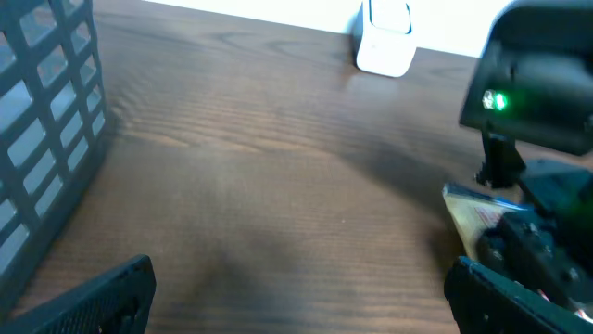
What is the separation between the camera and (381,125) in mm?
399

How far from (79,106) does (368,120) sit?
314 millimetres

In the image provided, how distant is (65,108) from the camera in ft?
0.632

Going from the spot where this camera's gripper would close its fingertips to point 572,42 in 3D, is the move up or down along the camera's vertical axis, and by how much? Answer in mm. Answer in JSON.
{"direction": "up", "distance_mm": 86}

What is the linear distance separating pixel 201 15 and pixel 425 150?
0.422 m

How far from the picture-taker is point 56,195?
0.652 ft

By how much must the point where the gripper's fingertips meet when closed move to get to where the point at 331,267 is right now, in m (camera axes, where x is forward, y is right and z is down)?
(0.152, 0.028, 0.048)

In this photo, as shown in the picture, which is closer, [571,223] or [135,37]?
[571,223]

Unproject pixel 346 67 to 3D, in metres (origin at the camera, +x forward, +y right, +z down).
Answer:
(0.487, 0.078, -0.163)

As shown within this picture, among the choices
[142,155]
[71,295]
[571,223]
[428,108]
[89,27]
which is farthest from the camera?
[428,108]

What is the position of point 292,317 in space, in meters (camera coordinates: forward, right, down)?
(0.214, -0.004, 0.107)

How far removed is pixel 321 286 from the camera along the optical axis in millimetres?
234

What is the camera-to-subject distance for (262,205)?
274mm

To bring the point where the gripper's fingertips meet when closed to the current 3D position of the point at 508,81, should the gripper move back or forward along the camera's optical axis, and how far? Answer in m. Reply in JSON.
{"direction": "forward", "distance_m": 0.044}

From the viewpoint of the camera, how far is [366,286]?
0.242 meters

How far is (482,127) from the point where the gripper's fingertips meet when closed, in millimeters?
123

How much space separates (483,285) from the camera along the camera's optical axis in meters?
0.077

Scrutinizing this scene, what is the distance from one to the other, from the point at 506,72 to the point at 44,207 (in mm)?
270

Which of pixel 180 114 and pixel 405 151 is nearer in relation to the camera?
pixel 180 114

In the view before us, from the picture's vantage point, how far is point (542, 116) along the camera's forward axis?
13.5 centimetres

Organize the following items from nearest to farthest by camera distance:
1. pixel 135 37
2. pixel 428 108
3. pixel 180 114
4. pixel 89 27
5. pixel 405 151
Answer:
pixel 89 27
pixel 180 114
pixel 405 151
pixel 135 37
pixel 428 108

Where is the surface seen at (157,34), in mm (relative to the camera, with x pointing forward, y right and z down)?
(431, -204, -192)

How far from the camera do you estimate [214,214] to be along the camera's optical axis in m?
0.256

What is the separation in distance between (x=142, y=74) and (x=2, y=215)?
0.832ft

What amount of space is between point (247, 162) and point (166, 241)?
10.8 cm

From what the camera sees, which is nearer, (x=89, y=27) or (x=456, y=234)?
(x=89, y=27)

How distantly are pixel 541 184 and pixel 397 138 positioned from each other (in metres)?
0.191
